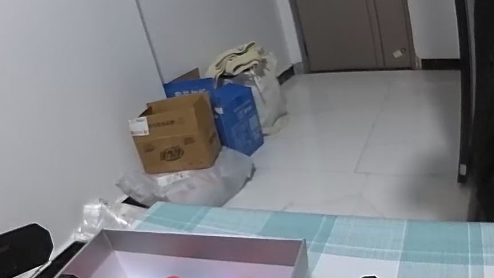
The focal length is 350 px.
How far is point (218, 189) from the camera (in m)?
1.181
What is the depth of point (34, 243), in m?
0.137
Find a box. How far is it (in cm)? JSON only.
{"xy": [119, 263], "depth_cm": 31.9}
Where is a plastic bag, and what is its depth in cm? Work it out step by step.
Pixel: (211, 186)
Edges: (135, 199), (253, 168)
Size in pixels = √((253 - 135)² + (199 - 168)²) = 122 px
Actual size ≈ 44.3 cm
Depth = focal length · actual size / size in pixels = 350 · 44.3 / 122 = 127.1 cm
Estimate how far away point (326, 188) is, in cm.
115.3
